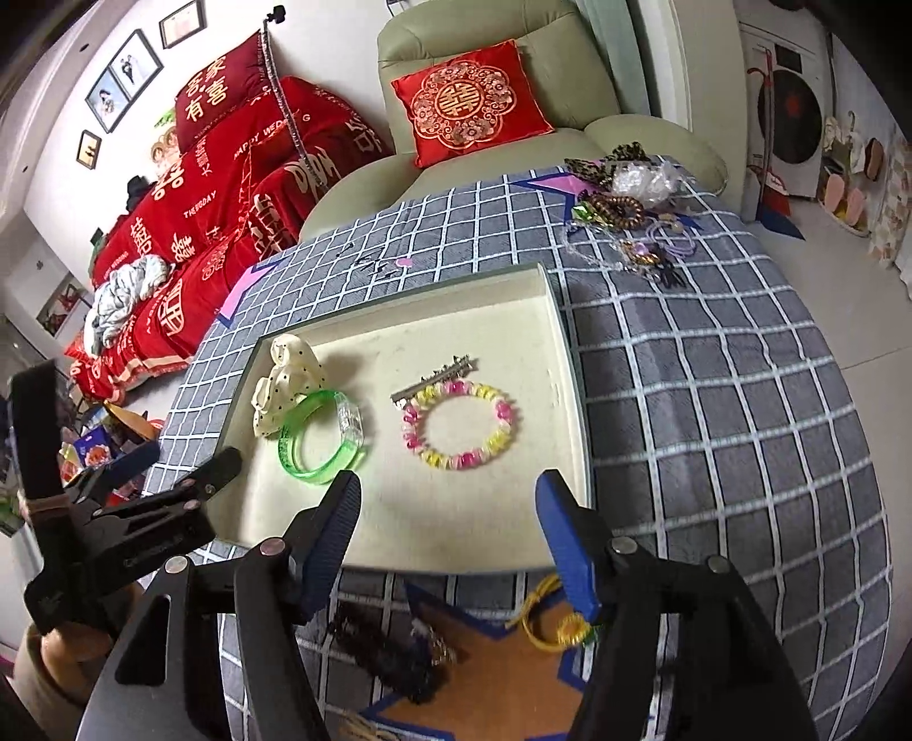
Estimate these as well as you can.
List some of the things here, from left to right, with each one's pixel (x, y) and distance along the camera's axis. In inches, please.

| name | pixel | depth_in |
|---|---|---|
| green bracelet | [351, 431] | 9.7 |
| colorful beaded bracelet | [414, 410] | 9.5 |
| white shallow tray | [415, 516] | 8.1 |
| silver hair clip | [460, 367] | 9.9 |
| red square pillow | [469, 102] | 28.8 |
| yellow hair tie | [572, 630] | 5.4 |
| brown beaded bracelet | [617, 212] | 11.5 |

